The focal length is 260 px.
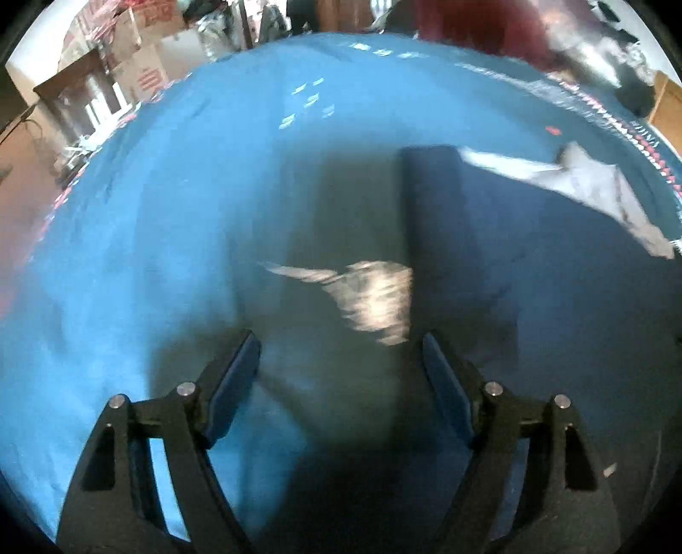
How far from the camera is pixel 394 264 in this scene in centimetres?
12.1

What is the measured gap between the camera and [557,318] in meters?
0.098

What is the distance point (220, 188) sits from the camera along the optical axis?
5.61 inches

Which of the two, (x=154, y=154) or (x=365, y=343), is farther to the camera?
(x=154, y=154)

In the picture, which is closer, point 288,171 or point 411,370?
point 411,370

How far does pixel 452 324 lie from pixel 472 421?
0.164 ft

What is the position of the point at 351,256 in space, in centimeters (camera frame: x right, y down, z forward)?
(0.6, -0.7, 12.3)

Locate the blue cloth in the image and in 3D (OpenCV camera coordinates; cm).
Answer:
(149, 212), at (-11.9, -3.8, 13.2)

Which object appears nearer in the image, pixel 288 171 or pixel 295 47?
pixel 288 171

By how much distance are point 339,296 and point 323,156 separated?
0.336 feet

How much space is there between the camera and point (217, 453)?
0.080 metres

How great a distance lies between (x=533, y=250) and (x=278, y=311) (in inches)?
5.67

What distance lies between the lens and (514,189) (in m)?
0.154

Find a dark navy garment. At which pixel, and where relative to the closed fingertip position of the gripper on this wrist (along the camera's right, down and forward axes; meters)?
(489,255), offset (0.081, -0.044, -0.008)

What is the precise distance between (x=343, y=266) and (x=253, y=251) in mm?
43

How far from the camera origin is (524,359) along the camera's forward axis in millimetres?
92

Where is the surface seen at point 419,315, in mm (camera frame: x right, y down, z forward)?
(35, 19, 108)

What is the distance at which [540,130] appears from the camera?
225 millimetres

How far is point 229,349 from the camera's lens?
0.292ft
